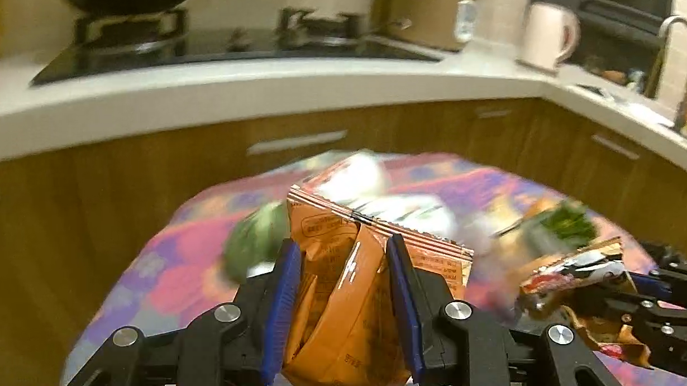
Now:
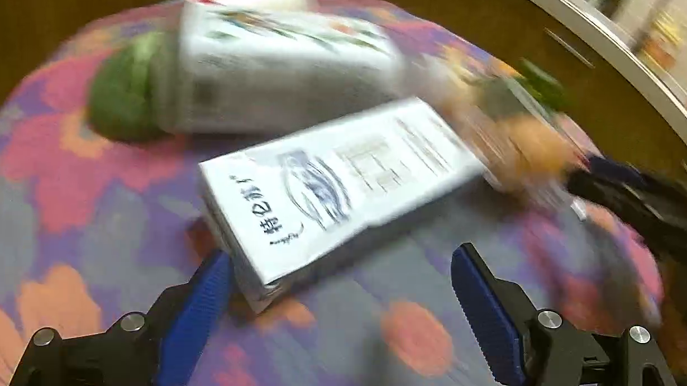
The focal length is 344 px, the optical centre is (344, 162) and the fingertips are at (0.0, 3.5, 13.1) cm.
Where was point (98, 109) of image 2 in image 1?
[234, 267]
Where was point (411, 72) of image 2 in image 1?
[463, 237]
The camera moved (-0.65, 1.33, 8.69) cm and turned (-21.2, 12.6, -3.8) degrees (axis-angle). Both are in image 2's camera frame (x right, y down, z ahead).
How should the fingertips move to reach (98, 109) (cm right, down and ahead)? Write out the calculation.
In image 1: (234, 267)
Lens distortion: too large to triangulate
Depth by eye ≈ 16.4 cm
Right of the camera ≈ -14.7 cm
Down from the camera ≈ -3.1 cm
Offset = (right, down, depth) − fingertips = (-14.7, -3.1, 16.4) − (0.0, 3.5, 13.1) = (-14.7, -6.6, 3.3) cm
Between the fingers? no
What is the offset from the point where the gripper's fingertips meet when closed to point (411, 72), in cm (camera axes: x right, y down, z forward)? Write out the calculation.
In image 1: (463, 237)
Lens distortion: too large to triangulate
Depth by eye ≈ 21.4 cm
Right of the camera ≈ 4.3 cm
Down from the camera ≈ -5.8 cm
Offset = (right, down, depth) − fingertips = (4.3, -5.8, 21.4) − (0.0, 3.5, 13.1) = (4.3, -9.3, 8.3) cm
Between the fingers? no
